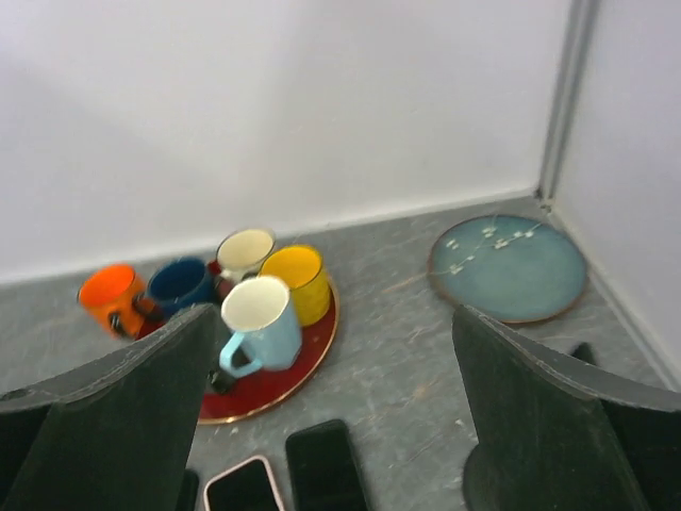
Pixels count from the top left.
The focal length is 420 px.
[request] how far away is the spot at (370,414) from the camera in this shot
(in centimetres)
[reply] 49.1 cm
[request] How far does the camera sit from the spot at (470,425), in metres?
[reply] 0.463 m
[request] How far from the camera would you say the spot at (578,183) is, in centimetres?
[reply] 65.5 cm
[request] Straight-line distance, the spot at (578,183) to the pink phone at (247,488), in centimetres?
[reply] 63.8 cm
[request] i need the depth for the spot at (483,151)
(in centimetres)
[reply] 70.7 cm
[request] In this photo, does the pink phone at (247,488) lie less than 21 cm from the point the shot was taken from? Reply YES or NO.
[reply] NO
